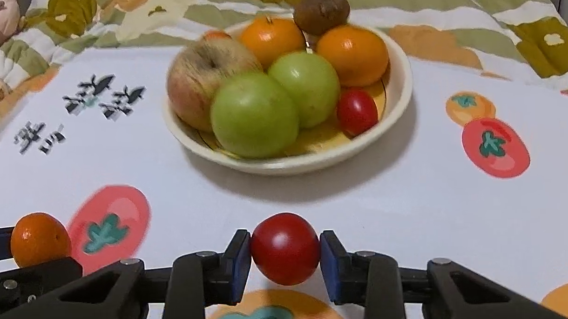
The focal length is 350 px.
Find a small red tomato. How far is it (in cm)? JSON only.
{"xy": [286, 251], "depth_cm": 13.0}
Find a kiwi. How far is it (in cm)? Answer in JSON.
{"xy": [319, 11], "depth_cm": 26.3}
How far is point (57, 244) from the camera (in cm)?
14.7
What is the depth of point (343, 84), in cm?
26.9
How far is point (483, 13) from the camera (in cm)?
61.4
